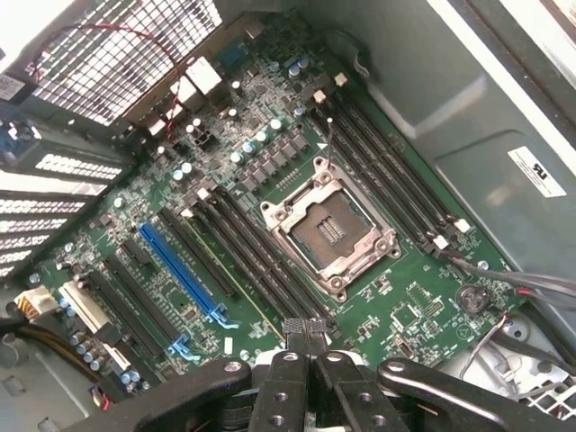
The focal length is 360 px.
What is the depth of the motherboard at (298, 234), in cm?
28.9
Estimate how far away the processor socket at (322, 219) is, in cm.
28.4
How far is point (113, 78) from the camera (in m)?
0.217
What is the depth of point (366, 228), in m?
0.280
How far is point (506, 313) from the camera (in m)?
0.273
